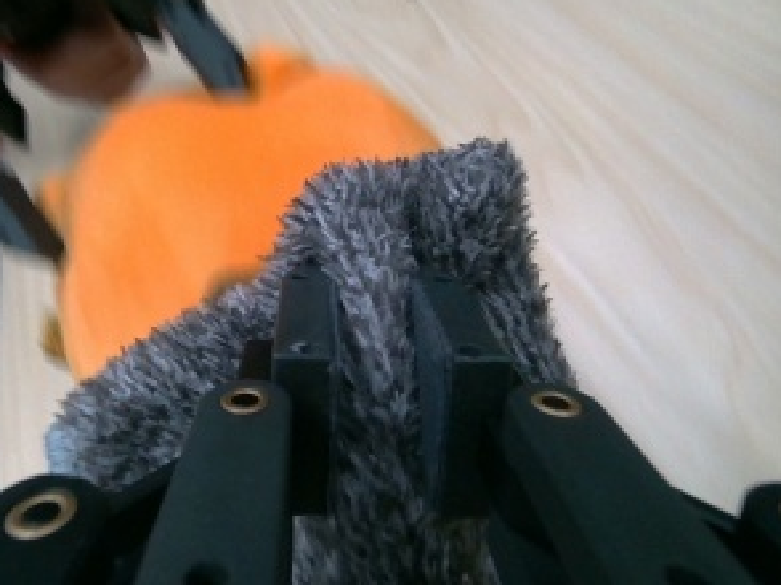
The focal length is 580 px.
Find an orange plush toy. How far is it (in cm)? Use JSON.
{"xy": [197, 166], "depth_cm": 14.5}
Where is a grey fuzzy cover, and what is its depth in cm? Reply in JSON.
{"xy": [431, 208], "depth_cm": 9.5}
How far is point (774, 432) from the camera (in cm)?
16.6
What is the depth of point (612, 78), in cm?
27.1
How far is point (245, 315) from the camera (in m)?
0.098
